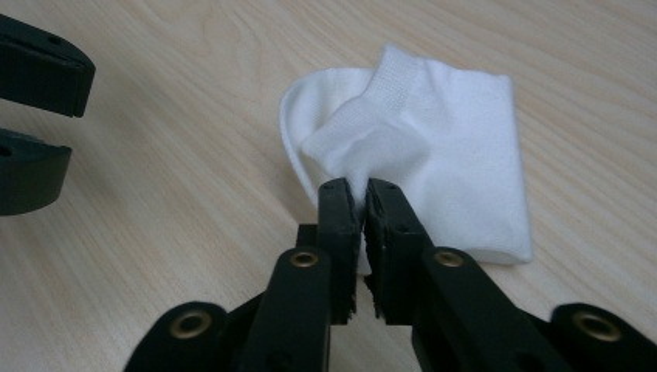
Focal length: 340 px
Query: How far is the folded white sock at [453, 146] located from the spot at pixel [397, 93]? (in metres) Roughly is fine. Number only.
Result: 0.03
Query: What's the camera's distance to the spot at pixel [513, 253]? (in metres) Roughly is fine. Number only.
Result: 0.11
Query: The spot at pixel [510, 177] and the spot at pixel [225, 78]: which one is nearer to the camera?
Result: spot at pixel [510, 177]
